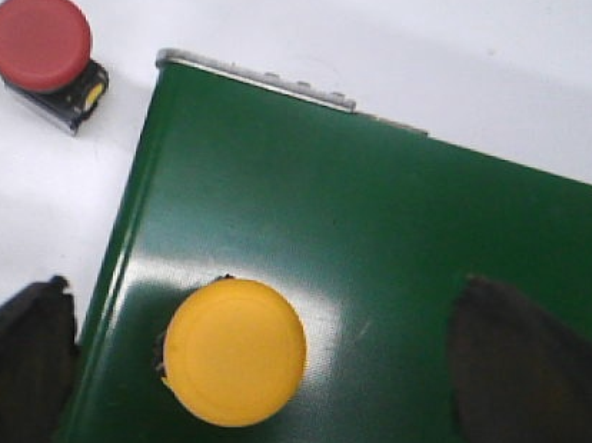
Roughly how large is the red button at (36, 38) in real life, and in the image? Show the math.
Real span ≈ 3.8 cm
Endpoints: (2, 3), (74, 76)
Span in pixels = √((74 − 2)² + (76 − 3)²) = 103 px
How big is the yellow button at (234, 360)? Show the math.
Real span ≈ 3.7 cm
Endpoints: (234, 279), (234, 426)
Span in pixels = 426 − 279 = 147 px
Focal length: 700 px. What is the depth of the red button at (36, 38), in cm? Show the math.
Depth = focal length × real span / span in pixels = 700 × 3.8 / 103 = 25.8 cm
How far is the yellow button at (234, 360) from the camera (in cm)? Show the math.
Depth = focal length × real span / span in pixels = 700 × 3.7 / 147 = 17.6 cm
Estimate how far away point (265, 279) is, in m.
0.27
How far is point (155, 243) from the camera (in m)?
0.26
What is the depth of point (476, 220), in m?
0.28
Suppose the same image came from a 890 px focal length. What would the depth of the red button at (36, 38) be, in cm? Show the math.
Depth = focal length × real span / span in pixels = 890 × 3.8 / 103 = 32.8 cm
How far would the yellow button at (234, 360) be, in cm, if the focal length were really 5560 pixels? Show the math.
Depth = focal length × real span / span in pixels = 5560 × 3.7 / 147 = 139.9 cm
